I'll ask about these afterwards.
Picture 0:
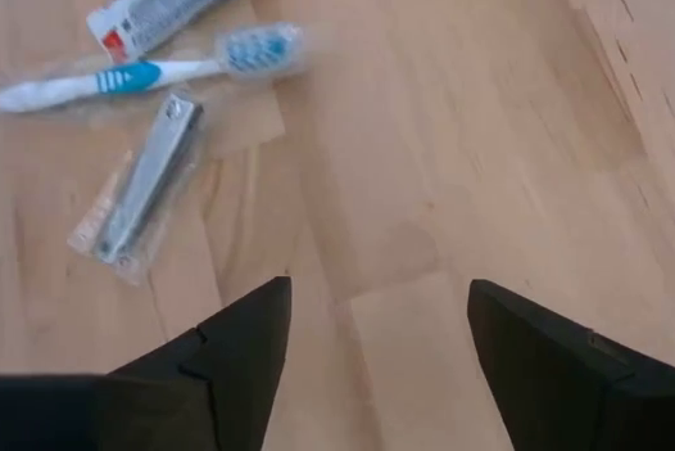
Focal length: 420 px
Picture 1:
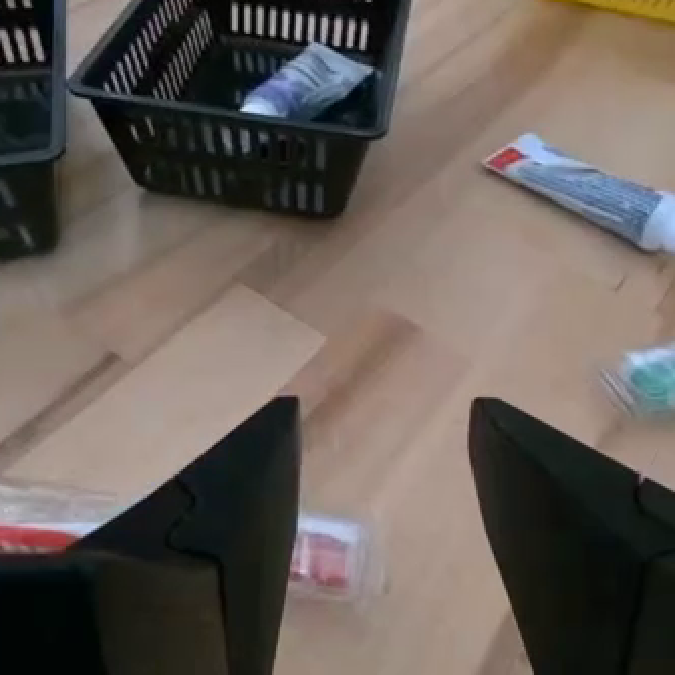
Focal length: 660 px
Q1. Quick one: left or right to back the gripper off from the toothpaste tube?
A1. left

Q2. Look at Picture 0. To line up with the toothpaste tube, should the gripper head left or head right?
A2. left

